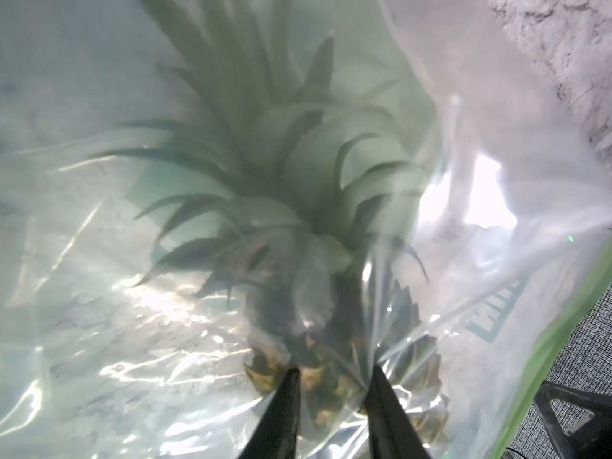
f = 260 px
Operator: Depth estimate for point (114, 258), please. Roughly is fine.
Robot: 11 centimetres
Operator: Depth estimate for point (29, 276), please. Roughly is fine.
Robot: 10 centimetres
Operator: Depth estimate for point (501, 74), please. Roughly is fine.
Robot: 15 centimetres
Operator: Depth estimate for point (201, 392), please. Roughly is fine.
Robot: 13 centimetres
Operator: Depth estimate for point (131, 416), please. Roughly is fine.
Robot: 13 centimetres
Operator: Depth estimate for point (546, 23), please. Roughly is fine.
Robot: 14 centimetres
